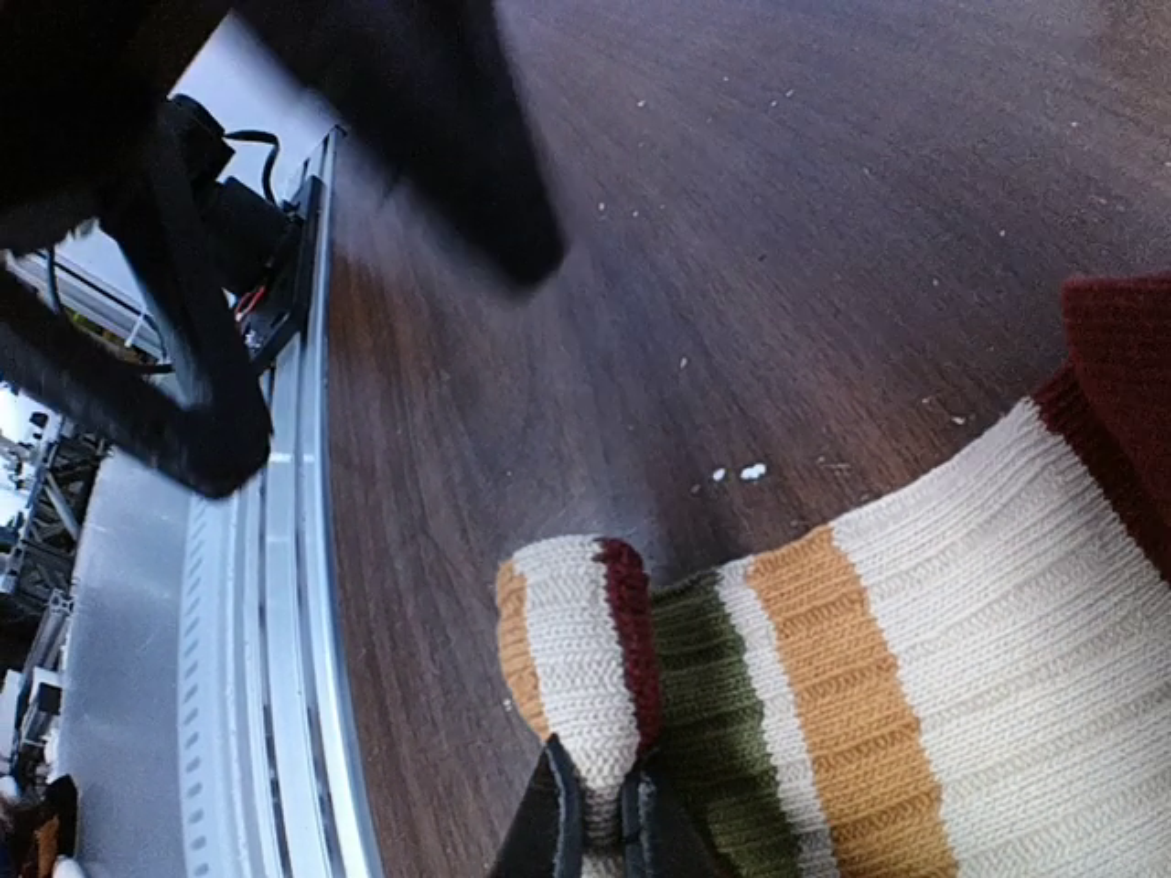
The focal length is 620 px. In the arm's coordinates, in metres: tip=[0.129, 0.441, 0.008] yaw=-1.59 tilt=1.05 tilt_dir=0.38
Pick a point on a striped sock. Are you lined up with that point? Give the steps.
Striped sock: at (924, 686)
Going straight down, the gripper lands at: (620, 766)
Offset right in the image ≈ 0.052 m
Offset up in the image ≈ 0.007 m
Image right, in the arm's axes = (cos(yaw), sin(yaw)) = (cos(-1.59), sin(-1.59)) = (-0.019, -1.000)
Image up, in the arm's axes = (-sin(yaw), cos(yaw)) = (1.000, -0.019)
Move = offset right · image right + offset up · image up = 0.052 · (-0.019, -1.000) + 0.007 · (1.000, -0.019) = (0.006, -0.052) m
New position = tip + move = (0.129, 0.441) + (0.006, -0.052) = (0.135, 0.389) m
Distance to move = √(0.006² + (-0.052)²) = 0.052 m
Lined up (within 0.02 m)? 0.052 ≥ 0.02, so no
